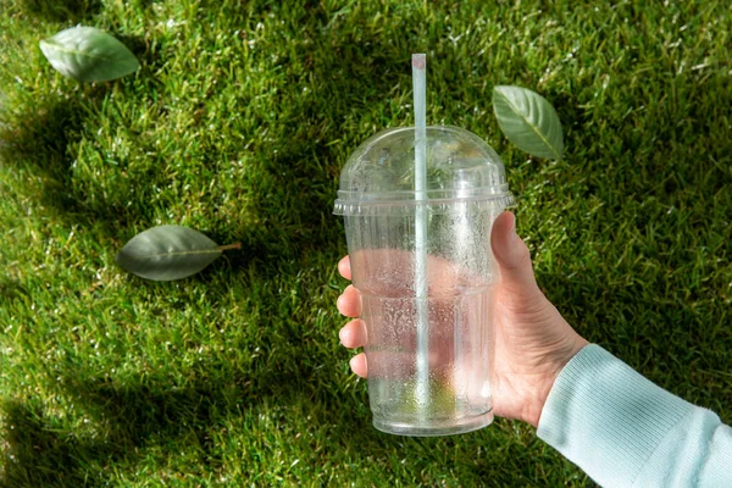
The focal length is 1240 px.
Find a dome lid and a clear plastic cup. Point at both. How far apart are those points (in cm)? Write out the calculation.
Dome lid: pixel (444, 171), depth ≈ 68.5 cm
Clear plastic cup: pixel (454, 275), depth ≈ 68.7 cm
Offset across the image ≈ 5.7 cm
Depth offset = 68.7 - 68.5 = 0.2 cm
Total distance = sqrt(offset across the image^2 + depth offset^2) = sqrt(5.7^2 + 0.2^2) = 5.7 cm
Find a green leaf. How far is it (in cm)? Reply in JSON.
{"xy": [167, 253], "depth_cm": 87.1}
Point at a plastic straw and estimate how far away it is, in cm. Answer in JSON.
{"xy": [420, 229], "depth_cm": 67.4}
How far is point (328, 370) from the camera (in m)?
0.876
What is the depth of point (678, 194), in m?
0.858
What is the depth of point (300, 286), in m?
0.878
